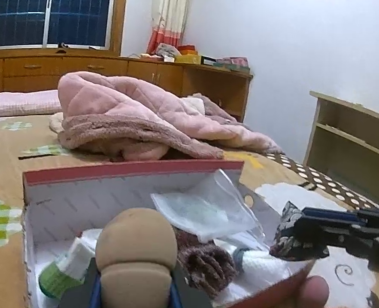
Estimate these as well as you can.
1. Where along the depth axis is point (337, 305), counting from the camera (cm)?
23.9 centimetres
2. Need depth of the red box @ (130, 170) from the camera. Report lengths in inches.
10.8 inches
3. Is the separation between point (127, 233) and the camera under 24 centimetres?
yes
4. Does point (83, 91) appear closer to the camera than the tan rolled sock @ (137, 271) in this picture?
no
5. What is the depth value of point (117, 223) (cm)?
10.4 centimetres
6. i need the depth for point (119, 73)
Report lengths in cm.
232.4 centimetres
